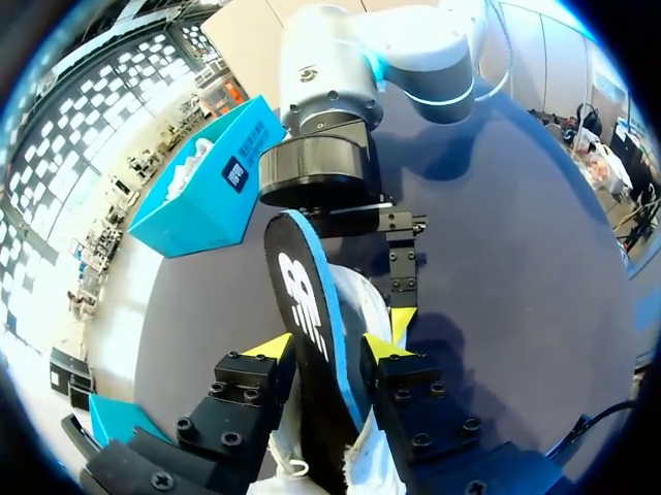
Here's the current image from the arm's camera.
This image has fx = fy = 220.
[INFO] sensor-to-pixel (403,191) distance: 282 millimeters.
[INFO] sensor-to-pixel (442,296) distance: 198 millimeters.
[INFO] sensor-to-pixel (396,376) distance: 70 millimeters.
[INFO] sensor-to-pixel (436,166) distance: 282 millimeters.
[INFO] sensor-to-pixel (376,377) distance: 81 millimeters.
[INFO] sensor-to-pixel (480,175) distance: 244 millimeters.
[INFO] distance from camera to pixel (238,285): 313 millimeters.
